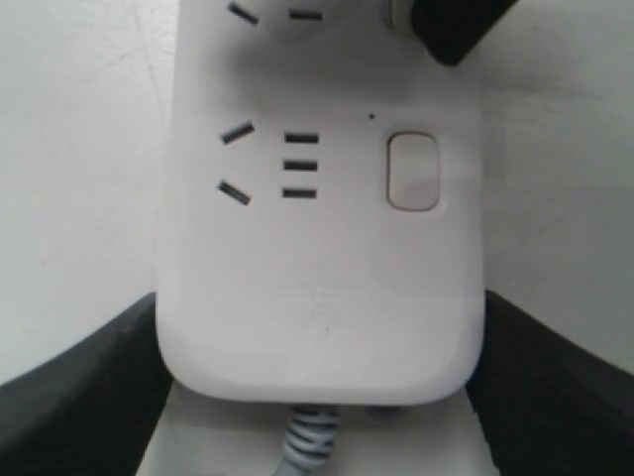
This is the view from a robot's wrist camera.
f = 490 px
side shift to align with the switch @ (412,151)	right 20 mm
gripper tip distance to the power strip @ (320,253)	28 mm
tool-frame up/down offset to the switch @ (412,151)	up 47 mm
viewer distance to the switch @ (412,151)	110 mm
